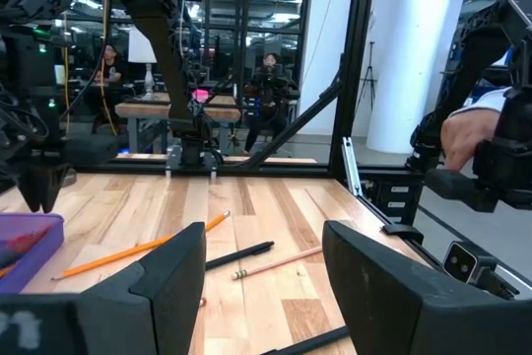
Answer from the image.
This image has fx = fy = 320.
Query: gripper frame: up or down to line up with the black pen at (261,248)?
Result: Down
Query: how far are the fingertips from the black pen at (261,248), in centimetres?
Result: 37.0 cm
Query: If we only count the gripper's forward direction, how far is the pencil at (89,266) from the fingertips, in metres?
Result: 0.248 m
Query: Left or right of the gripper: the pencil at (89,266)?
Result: Left
